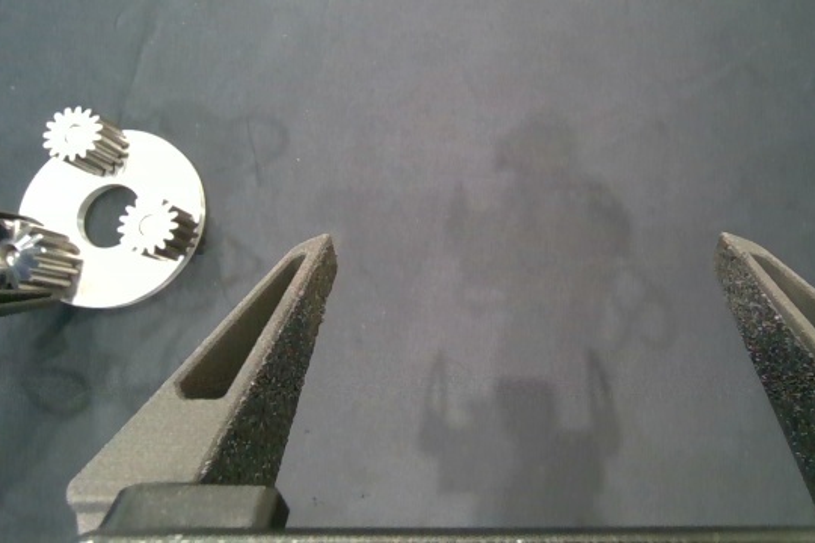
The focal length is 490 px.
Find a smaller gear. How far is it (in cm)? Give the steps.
Pixel: (159, 227)
Endpoints: (151, 255), (167, 200)
Size in the image = sqrt((167 - 151)**2 + (255 - 200)**2) = 57 px
Actual size ~ 4.0 cm
Distance from the camera = focal length * actual size / size in the image = 490 * 4.0 / 57 = 34.4 cm
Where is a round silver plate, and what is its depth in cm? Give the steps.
Pixel: (121, 276)
Endpoints: (73, 241), (198, 178)
Size in the image = sqrt((198 - 73)**2 + (241 - 178)**2) = 140 px
Actual size ~ 10.1 cm
Distance from the camera = focal length * actual size / size in the image = 490 * 10.1 / 140 = 35.4 cm
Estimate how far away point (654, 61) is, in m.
0.383
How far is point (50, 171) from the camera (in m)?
0.367
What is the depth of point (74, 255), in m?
0.352
